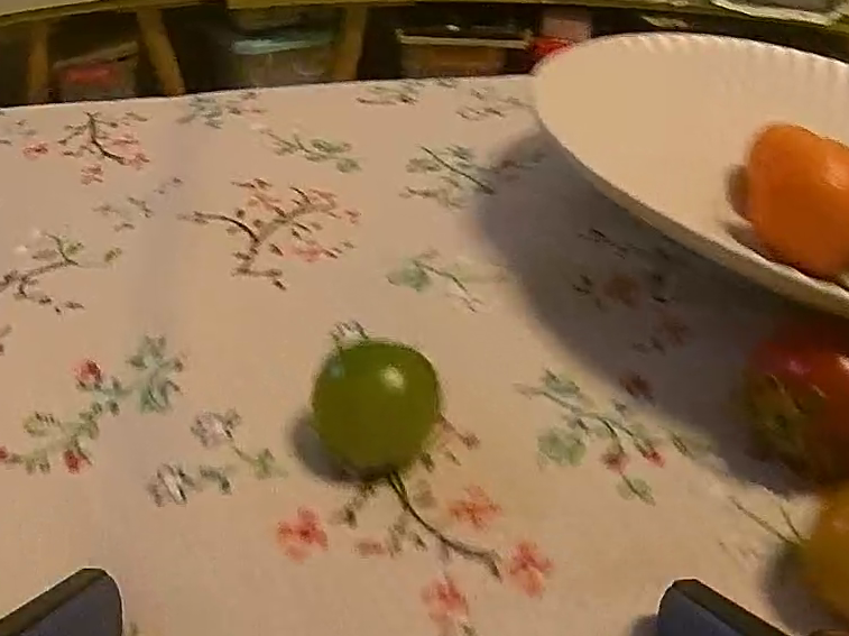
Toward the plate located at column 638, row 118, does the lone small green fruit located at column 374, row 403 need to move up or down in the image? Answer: up
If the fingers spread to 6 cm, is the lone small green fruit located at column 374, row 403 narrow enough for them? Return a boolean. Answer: true
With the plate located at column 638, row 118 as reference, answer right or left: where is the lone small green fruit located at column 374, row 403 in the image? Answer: left
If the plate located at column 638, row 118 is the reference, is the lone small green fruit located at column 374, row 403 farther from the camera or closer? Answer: closer
